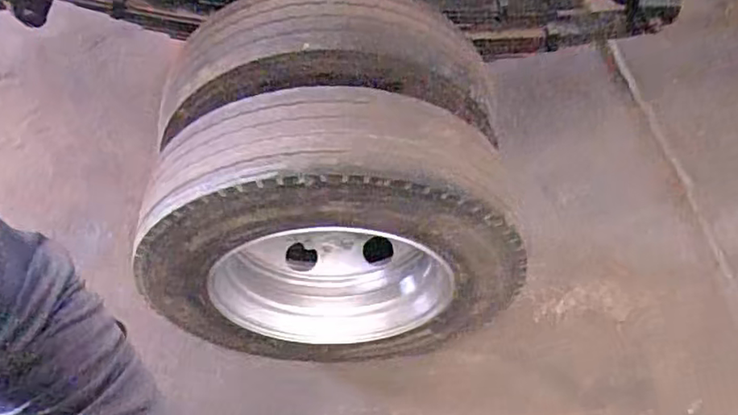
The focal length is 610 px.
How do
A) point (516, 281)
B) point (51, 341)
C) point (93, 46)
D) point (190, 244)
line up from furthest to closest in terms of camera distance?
point (93, 46)
point (516, 281)
point (190, 244)
point (51, 341)

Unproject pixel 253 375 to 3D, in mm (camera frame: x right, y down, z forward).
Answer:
(-281, 407, 1447)

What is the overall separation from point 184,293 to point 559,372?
0.916 m

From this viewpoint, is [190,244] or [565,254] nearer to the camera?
[190,244]

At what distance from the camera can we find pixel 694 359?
1.561 m

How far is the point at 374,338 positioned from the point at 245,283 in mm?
305

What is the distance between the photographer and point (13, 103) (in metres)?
1.932

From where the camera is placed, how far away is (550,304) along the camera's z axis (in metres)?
1.588

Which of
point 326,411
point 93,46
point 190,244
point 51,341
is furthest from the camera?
point 93,46

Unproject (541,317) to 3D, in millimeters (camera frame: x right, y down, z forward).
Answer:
(433, 281, 1570)

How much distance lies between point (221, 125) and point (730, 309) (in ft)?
4.577

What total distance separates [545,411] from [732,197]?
821mm

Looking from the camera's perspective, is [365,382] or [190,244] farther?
[365,382]

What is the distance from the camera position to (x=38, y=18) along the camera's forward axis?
127.9 centimetres

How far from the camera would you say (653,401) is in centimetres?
149.5

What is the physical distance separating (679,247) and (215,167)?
1.331m

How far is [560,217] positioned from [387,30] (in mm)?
825

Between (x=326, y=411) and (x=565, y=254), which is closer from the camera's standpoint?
(x=326, y=411)

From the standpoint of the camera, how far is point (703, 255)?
170.2 cm

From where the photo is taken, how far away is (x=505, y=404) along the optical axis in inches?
56.32

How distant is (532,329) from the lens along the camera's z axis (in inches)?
60.94

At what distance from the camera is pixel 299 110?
941 mm

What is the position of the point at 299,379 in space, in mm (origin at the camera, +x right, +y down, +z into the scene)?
(-168, 409, 1434)
